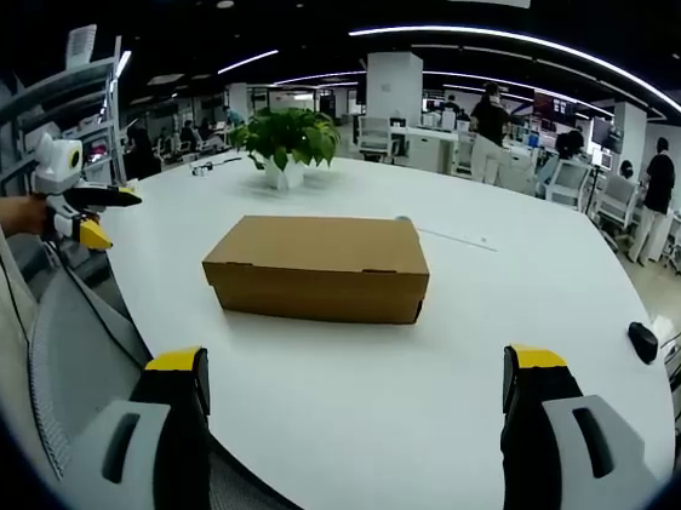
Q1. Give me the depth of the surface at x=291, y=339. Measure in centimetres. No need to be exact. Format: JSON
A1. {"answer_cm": 32}

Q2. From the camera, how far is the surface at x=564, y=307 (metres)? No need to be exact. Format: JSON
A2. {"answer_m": 0.32}

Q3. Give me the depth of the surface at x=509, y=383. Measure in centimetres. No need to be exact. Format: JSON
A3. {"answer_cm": 8}

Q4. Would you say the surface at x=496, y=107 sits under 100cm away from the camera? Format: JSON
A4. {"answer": false}

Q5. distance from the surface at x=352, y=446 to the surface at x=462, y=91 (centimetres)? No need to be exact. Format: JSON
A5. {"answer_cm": 675}

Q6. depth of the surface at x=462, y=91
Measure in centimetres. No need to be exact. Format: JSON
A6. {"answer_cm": 471}

